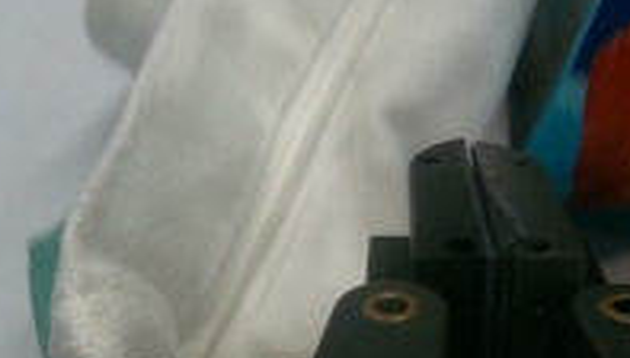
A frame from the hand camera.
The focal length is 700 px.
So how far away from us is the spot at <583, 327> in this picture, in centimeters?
The range from the camera to the spot at <583, 327> is 7.0 cm.
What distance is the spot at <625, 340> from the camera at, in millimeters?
Seen from the camera, the spot at <625, 340> lies at a depth of 67 mm.
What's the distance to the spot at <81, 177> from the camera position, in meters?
From the viewpoint of this photo, the spot at <81, 177> is 0.210 m away.
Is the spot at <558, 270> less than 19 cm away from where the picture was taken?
yes
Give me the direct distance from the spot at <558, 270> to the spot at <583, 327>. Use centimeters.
The real-world distance between the spot at <558, 270> and the spot at <583, 327> is approximately 1.1 cm.
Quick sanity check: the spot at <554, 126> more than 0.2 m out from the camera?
no
